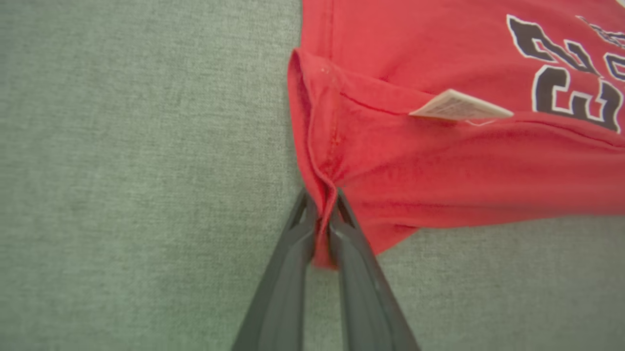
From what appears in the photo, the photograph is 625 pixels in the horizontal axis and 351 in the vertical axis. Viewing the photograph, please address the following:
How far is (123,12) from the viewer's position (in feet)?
0.357

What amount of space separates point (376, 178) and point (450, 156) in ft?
0.143

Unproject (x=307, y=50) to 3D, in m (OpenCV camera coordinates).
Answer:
(-0.004, -0.068, 0.118)

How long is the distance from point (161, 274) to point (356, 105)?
0.367ft

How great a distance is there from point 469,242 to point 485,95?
3.45 inches

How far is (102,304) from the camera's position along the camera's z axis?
8.2cm

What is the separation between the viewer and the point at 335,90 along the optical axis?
0.113 meters

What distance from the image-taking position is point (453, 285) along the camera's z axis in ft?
0.354

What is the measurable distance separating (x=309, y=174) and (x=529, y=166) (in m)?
0.123

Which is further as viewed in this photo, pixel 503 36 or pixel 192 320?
pixel 503 36

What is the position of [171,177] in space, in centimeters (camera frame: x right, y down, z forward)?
(-5.9, -0.3, 9.6)

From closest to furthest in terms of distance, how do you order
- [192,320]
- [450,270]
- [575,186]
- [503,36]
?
[192,320], [450,270], [575,186], [503,36]

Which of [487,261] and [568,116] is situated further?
[568,116]

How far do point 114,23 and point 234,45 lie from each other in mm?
58

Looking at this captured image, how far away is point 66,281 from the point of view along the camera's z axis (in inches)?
3.22

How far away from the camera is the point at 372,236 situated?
10.6 cm

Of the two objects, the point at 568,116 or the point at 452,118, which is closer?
the point at 452,118

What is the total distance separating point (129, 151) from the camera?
3.72 inches

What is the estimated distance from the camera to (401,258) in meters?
0.106

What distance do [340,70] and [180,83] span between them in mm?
75

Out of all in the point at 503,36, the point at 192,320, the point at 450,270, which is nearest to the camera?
the point at 192,320

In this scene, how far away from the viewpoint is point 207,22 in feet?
0.377

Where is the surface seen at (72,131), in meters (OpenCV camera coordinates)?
(-0.100, -0.022, 0.092)
